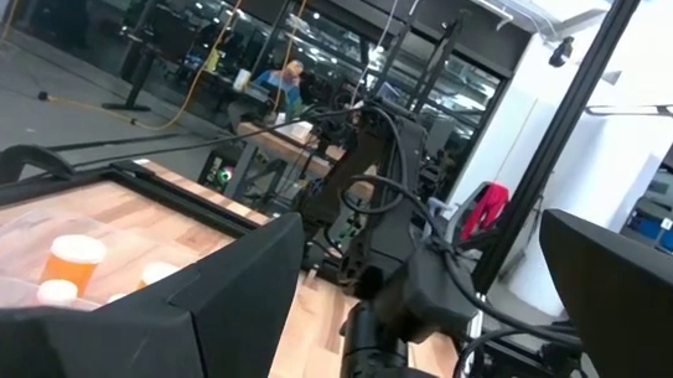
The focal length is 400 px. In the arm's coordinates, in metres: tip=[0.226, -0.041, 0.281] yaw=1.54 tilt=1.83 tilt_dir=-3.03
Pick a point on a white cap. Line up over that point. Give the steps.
White cap: at (58, 291)
Spot straight below the gripper: below the image
Offset right in the image ≈ -0.206 m
Offset up in the image ≈ 0.225 m
Image right, in the arm's axes = (cos(yaw), sin(yaw)) = (cos(1.54), sin(1.54)) = (0.031, 1.000)
Image up, in the arm's axes = (-sin(yaw), cos(yaw)) = (-1.000, 0.031)
Move = offset right · image right + offset up · image up = -0.206 · (0.031, 1.000) + 0.225 · (-1.000, 0.031) = (-0.231, -0.199) m
Goal = tip + move = (0.226, -0.041) + (-0.231, -0.199) = (-0.005, -0.240) m
Length of the move = √((-0.231)² + (-0.199)²) = 0.305 m
Already lined up (within 0.02 m)? 0.305 ≥ 0.02, so no
